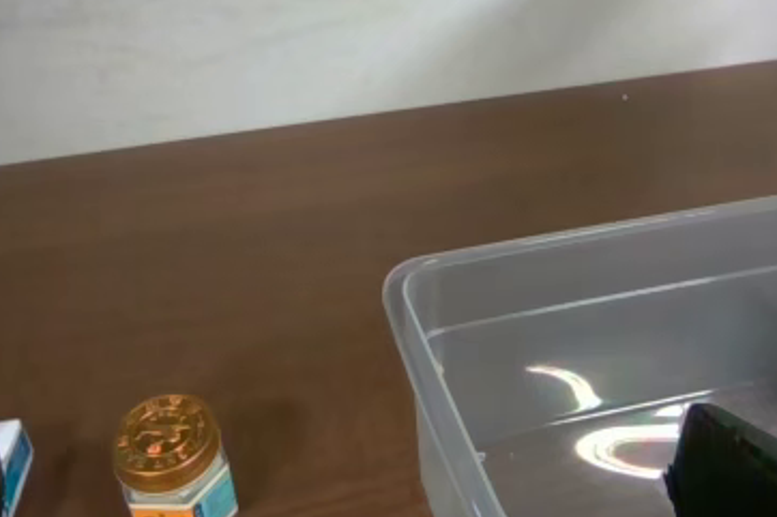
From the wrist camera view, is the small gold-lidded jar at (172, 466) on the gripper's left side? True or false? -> true
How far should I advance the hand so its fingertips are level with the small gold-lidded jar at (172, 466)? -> 0.108 m
